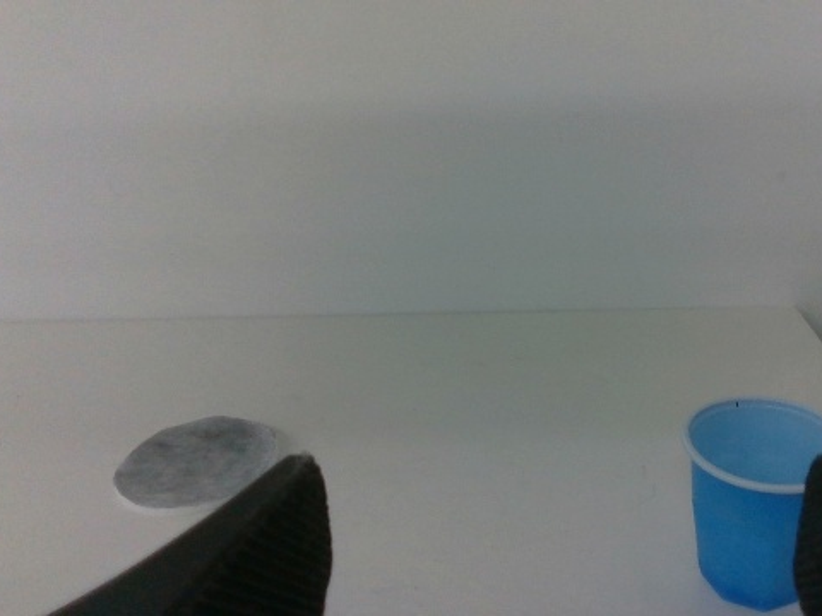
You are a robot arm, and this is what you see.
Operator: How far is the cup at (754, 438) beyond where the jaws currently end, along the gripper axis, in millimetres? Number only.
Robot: 220
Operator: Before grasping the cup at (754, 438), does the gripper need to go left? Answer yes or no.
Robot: No
